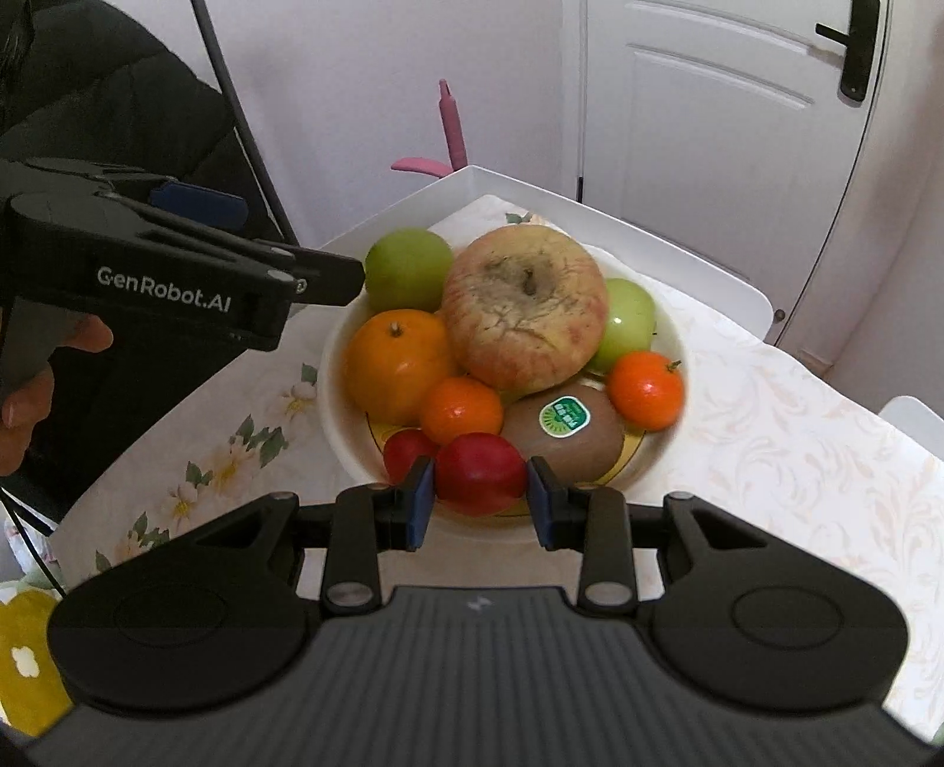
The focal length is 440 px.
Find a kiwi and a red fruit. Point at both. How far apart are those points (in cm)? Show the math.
Kiwi: pixel (568, 424), depth ≈ 18.4 cm
Red fruit: pixel (479, 469), depth ≈ 12.9 cm
Difference across the image ≈ 3.9 cm
Depth difference = 18.4 - 12.9 = 5.5 cm
Total distance = √(difference across the image² + depth difference²) = √(3.9² + 5.5²) = 6.7 cm
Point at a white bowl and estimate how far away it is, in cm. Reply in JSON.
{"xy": [346, 424], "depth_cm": 21.2}
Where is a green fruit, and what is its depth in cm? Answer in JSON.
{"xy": [407, 265], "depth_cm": 22.7}
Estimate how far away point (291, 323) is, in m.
0.287
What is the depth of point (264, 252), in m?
0.116
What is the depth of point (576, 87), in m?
1.052
